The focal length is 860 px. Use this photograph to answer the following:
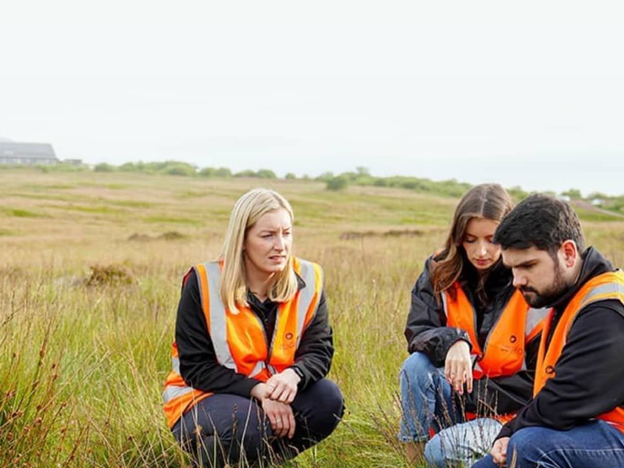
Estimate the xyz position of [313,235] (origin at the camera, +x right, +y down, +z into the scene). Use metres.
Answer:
(-0.05, 0.06, 33.65)

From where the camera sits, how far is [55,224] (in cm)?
4656

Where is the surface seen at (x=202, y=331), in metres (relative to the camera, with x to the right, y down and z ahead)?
(-0.57, 0.50, 4.41)

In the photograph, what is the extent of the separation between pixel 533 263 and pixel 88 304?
6.50 m

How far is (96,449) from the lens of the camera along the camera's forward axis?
14.0ft

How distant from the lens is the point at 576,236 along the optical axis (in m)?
3.53

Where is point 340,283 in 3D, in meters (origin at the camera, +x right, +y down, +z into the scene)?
(0.36, 0.69, 12.26)

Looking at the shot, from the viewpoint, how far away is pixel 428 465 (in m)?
4.00

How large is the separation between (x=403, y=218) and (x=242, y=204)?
54.1 metres

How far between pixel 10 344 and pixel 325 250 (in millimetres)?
16654

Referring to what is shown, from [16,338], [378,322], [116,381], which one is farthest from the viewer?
[378,322]

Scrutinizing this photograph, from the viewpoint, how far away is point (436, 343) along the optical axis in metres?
4.60

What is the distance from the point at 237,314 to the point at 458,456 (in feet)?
4.09

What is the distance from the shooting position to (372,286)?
10977 millimetres

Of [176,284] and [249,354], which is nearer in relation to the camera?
[249,354]

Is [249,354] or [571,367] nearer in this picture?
[571,367]

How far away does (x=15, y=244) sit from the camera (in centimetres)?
3106

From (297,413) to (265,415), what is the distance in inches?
10.8

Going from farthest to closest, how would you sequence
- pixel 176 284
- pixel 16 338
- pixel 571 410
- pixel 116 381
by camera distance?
pixel 176 284, pixel 116 381, pixel 16 338, pixel 571 410

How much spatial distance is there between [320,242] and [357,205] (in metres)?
41.0

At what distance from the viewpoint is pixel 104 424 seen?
188 inches

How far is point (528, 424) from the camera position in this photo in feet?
11.5
